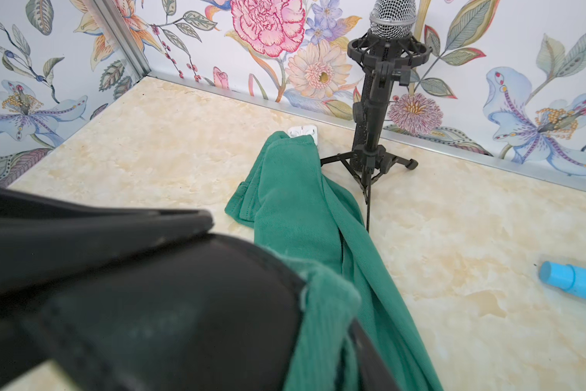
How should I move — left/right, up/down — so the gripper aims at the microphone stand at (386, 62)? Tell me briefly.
Roughly 8.3 centimeters to the right and 7.6 centimeters up.
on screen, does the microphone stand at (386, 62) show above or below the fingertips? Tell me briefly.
In the frame, the microphone stand at (386, 62) is above the fingertips.
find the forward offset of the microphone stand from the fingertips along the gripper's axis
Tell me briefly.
21.7 centimeters or so.
